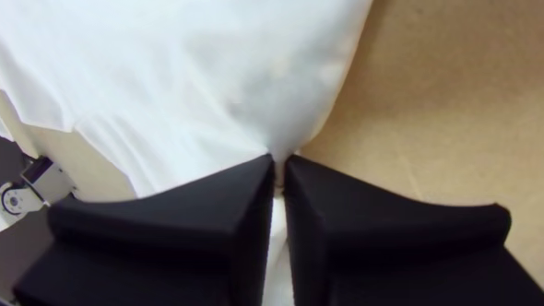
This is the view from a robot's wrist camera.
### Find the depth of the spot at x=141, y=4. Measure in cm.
Depth: 12.3 centimeters.

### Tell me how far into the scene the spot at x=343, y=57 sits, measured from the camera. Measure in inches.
Approximately 3.7 inches.

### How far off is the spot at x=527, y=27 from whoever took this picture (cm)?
Its depth is about 6.3 centimeters.

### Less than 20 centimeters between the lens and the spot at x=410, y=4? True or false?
true

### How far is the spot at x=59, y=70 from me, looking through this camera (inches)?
About 8.1 inches.

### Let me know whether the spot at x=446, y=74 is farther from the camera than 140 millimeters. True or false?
false

